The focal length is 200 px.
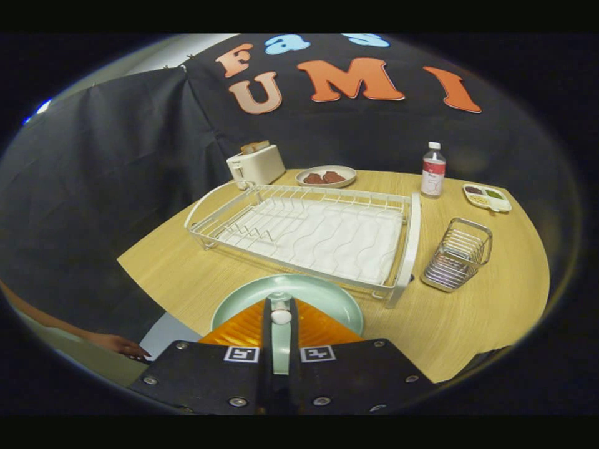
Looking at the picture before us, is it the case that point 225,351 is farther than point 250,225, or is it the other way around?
point 250,225

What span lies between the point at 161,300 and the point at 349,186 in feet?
1.896

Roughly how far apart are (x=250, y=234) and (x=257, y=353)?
0.390m

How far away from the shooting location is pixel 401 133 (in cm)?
56.4

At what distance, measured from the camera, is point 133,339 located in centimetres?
73.1

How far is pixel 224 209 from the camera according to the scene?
18.15 inches

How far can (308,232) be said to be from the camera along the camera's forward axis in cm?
41.3

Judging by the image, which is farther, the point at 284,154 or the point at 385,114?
the point at 284,154

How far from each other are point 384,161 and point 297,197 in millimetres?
359

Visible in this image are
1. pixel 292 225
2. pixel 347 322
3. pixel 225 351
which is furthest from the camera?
pixel 292 225

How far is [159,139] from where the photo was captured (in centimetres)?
77.3

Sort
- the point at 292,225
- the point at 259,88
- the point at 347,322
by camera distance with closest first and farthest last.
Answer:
the point at 347,322
the point at 292,225
the point at 259,88

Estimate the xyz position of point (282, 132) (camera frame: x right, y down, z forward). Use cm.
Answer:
(-6.0, -43.4, 76.0)

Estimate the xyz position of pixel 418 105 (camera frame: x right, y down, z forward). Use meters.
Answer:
(0.406, -0.448, 0.468)

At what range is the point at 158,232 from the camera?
1.762ft

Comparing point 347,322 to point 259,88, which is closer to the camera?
point 347,322

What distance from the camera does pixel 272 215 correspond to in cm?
49.8

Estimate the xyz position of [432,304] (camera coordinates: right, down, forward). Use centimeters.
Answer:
(19.2, 12.4, 22.2)

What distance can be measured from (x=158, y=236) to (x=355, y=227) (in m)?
0.560

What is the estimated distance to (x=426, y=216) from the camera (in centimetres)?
39.2

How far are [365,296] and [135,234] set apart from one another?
3.388ft

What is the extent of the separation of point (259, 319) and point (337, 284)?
200 millimetres

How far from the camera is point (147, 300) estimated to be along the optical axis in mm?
839
